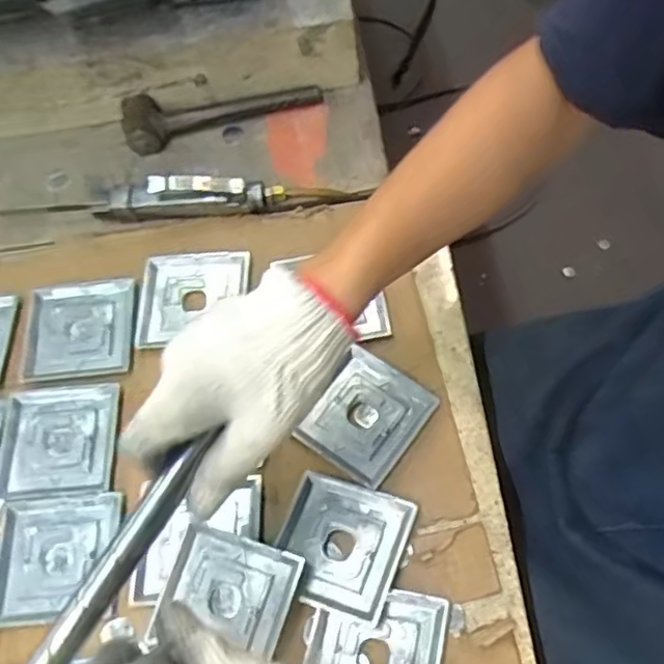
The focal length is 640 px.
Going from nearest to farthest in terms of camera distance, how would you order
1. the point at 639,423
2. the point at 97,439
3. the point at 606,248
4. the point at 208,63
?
the point at 639,423 → the point at 97,439 → the point at 208,63 → the point at 606,248

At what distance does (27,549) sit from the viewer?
0.489 metres

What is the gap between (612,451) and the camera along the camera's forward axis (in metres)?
0.470

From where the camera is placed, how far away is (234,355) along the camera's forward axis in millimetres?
344

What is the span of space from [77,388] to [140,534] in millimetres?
231

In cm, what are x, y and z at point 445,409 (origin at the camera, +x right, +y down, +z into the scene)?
(8.9, 6.1, 48.8)

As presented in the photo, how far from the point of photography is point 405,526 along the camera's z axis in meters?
0.445

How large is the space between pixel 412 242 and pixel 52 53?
0.434m

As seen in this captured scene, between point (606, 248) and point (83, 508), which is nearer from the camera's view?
point (83, 508)

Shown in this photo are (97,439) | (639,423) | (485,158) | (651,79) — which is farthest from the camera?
(97,439)

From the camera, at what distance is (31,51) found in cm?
63.3

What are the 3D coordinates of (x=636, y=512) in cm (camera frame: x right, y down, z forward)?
(22.3, 13.2, 43.9)

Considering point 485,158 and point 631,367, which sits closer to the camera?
point 485,158

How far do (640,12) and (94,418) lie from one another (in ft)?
1.521

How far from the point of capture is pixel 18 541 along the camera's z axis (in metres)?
0.493

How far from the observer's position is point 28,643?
1.465 feet

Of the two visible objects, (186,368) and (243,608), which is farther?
(243,608)

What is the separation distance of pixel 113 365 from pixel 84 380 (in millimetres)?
25

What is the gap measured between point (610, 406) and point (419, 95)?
1.263 m

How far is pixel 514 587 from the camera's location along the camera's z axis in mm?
427

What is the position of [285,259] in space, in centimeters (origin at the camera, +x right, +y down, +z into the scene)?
(-3.8, -6.1, 57.0)

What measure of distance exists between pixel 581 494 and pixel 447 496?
10.9 centimetres

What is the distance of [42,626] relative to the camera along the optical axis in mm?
454
